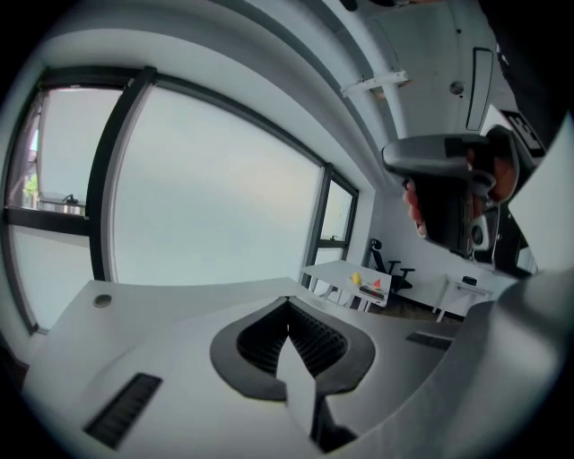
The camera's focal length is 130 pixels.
The camera is separated from the spot at pixel (286,176) by 1114 mm.
The z-distance from the camera to the spot at pixel (288,255) is 1305 mm.
Measured from the camera, the spot at pixel (228,230) is 875 mm away.
Of the spot at pixel (272,173) and the spot at pixel (379,256), the lower depth value goes to the spot at pixel (272,173).
